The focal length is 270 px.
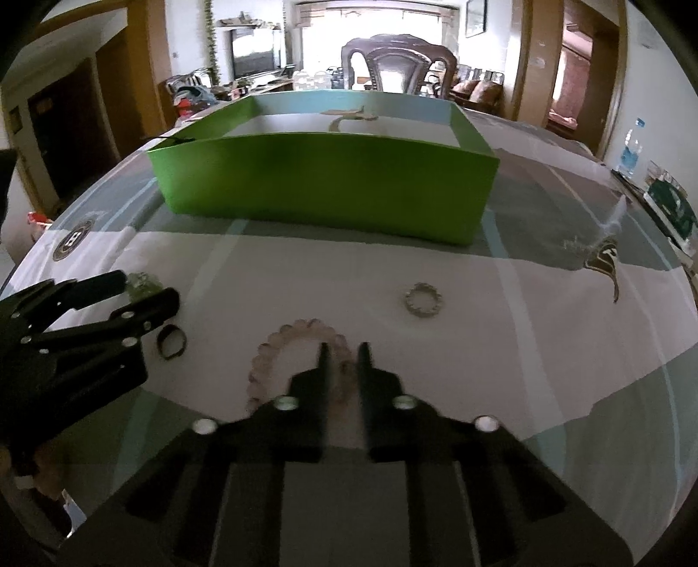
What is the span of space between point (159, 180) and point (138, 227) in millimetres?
62

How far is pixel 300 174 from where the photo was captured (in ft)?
0.55

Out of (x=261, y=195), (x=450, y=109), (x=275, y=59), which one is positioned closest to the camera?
(x=261, y=195)

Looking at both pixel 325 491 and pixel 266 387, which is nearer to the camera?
pixel 325 491

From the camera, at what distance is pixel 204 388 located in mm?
118

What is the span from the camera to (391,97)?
0.910ft

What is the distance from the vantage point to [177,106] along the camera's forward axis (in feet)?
6.75

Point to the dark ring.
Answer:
(172, 341)

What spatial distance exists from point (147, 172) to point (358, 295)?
409mm

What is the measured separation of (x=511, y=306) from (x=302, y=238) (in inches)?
6.03

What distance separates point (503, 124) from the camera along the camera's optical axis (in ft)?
1.65

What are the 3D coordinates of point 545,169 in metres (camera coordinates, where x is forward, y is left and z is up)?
(0.325, -0.332, 0.189)

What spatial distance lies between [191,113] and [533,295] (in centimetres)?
334.5

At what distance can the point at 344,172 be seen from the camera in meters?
0.16

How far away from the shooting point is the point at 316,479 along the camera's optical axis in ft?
0.30

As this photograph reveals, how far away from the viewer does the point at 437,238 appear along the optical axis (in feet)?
0.61

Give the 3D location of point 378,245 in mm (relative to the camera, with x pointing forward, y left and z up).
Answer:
(188, -23, 27)

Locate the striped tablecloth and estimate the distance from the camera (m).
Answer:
(545, 313), 0.146 m

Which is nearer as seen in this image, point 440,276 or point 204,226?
point 440,276

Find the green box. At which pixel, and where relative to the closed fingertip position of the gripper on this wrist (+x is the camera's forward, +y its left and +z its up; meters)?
[323, 182], offset (0.041, 0.016, 0.104)
